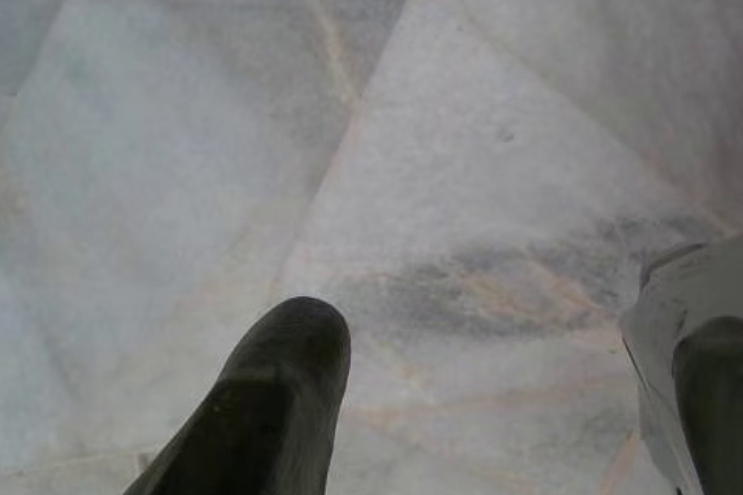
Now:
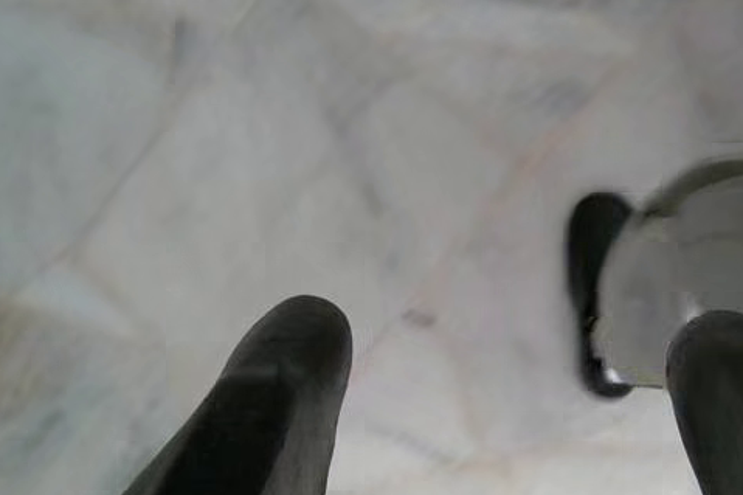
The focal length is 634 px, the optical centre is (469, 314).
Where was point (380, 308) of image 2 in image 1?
out of view
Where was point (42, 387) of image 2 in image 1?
out of view
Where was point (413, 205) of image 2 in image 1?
out of view
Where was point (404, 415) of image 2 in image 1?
out of view
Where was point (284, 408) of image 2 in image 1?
on the gripper
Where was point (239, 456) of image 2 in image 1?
on the gripper
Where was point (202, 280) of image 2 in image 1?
out of view
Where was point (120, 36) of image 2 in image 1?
out of view
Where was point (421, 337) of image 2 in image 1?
out of view
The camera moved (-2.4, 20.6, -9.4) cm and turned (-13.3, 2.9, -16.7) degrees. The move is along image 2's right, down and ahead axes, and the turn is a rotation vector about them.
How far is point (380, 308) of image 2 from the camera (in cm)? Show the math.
In image 1: out of view, so can't triangulate
Estimated depth ≈ 63.4 cm
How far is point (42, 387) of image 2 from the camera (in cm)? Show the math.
In image 1: out of view, so can't triangulate
Estimated depth ≈ 69.3 cm
